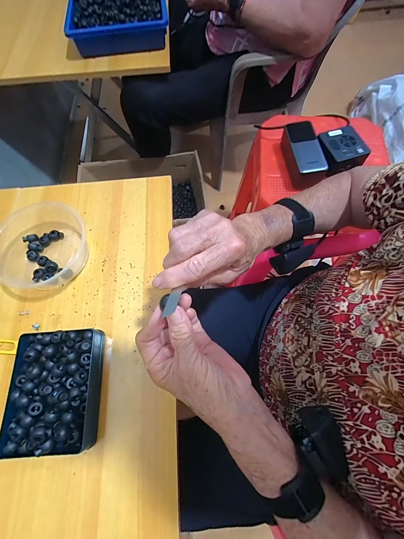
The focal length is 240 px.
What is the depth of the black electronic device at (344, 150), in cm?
47.3
